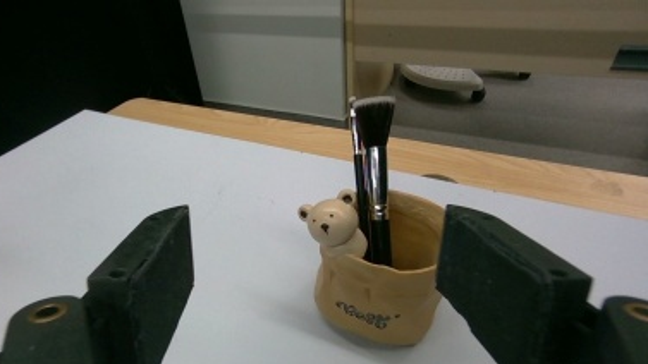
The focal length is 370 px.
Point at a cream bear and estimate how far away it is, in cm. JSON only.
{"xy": [330, 217], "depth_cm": 19.7}
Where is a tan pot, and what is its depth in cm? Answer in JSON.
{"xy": [379, 299], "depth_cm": 20.9}
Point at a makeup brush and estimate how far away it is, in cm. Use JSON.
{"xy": [373, 107], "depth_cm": 22.8}
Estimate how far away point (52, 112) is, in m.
1.211
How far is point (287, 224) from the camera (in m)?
0.342
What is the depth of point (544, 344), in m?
0.068
